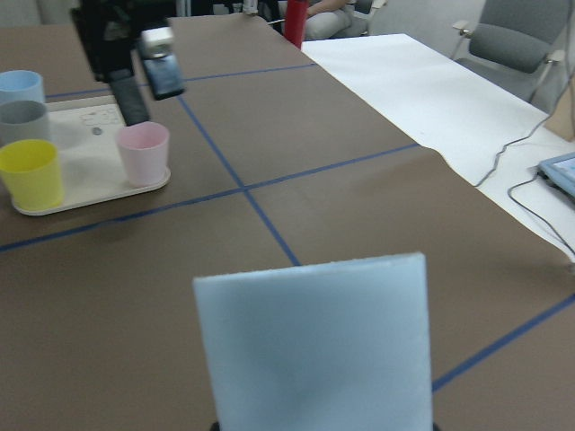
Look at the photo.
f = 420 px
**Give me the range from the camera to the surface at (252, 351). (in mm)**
Estimated at 111 mm.

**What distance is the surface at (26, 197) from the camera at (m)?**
0.561 m or so.

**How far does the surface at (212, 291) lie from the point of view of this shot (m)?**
Maybe 0.112 m.

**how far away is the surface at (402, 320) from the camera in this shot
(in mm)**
Maybe 110 mm.

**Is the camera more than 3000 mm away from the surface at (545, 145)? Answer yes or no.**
no

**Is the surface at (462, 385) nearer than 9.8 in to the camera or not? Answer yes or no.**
no

